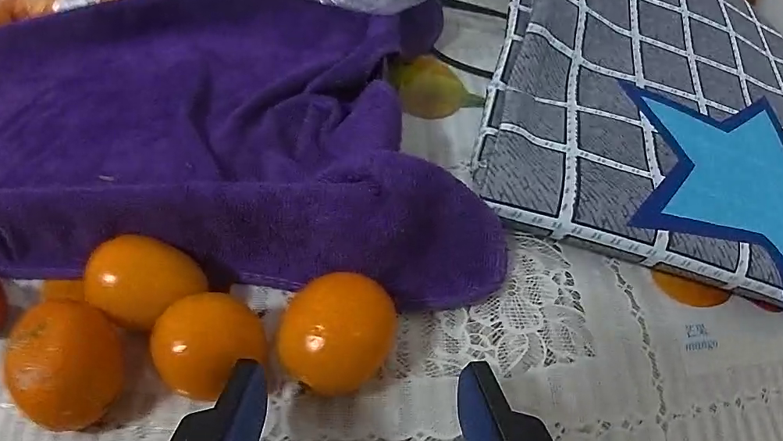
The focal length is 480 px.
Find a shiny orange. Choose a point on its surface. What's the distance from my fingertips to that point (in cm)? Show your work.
Where the fingertips would meet: pixel (366, 383), depth ≈ 12.9 cm
Shiny orange: pixel (337, 329), depth ≈ 12.5 cm
Ahead = object depth - fingertip depth = 12.5 - 12.9 = -0.4 cm
Right of the fingertips ≈ -0.8 cm
Down from the fingertips ≈ -1.6 cm
Straight-line distance = sqrt(ahead^2 + right^2 + down^2) = sqrt((-0.4)^2 + (-0.8)^2 + (-1.6)^2) = 1.8 cm
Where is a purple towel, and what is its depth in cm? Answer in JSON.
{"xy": [229, 124], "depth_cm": 21.5}
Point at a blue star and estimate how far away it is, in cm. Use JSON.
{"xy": [736, 181], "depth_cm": 17.6}
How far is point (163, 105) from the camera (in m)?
0.235
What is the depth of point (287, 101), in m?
0.224
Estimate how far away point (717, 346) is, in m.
0.144
